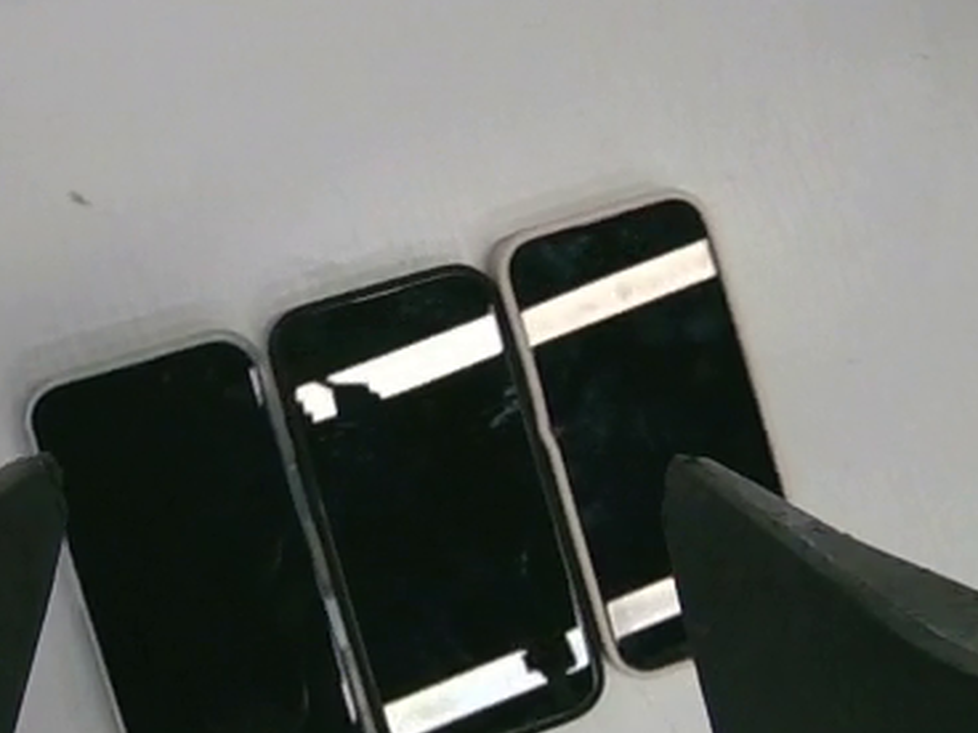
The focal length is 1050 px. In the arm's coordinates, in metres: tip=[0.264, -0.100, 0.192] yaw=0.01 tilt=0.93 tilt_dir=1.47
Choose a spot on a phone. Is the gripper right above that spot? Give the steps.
Phone: at (423, 466)
Spot straight below the gripper: (287, 435)
Offset right in the picture ≈ 0.042 m
Offset up in the picture ≈ -0.010 m
Picture right, in the arm's axes = (cos(yaw), sin(yaw)) = (cos(0.01), sin(0.01)) = (1.000, 0.010)
Picture up, in the arm's axes = (-sin(yaw), cos(yaw)) = (-0.010, 1.000)
Move = offset right * picture right + offset up * picture up = 0.042 * (1.000, 0.010) + (-0.010) * (-0.010, 1.000) = (0.042, -0.010) m
Target = tip + move = (0.264, -0.100) + (0.042, -0.010) = (0.306, -0.110) m
Length of the move = sqrt(0.042^2 + (-0.010)^2) = 0.043 m
Lined up (within 0.02 m)? 0.043 >= 0.02, so no
